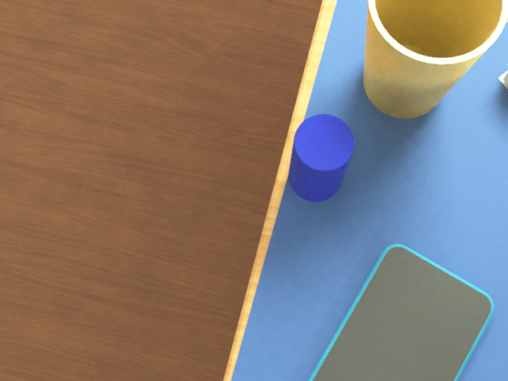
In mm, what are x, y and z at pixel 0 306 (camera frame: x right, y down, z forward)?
(-338, 155, 1297)

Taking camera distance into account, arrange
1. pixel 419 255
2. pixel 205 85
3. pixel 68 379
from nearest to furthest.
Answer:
pixel 419 255 → pixel 68 379 → pixel 205 85

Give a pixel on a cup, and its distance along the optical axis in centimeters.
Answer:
(429, 35), 60.7 centimeters

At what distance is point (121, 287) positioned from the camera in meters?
1.306

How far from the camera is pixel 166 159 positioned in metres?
1.354

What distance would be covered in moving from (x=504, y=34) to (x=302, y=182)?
177 millimetres

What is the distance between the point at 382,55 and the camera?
1.739ft

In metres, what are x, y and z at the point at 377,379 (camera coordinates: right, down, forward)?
(0.072, 0.110, 0.564)

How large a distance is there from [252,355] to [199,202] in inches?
30.38

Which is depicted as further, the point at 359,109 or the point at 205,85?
the point at 205,85

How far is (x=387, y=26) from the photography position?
595 mm

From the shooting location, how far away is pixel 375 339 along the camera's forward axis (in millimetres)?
570

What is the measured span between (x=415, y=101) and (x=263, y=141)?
79.1cm

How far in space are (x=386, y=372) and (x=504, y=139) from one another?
0.167 meters

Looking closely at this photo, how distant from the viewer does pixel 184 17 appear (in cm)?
141.3

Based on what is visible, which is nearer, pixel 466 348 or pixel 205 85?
pixel 466 348

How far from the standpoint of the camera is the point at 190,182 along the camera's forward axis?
1346 mm

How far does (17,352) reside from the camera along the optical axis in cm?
128.1
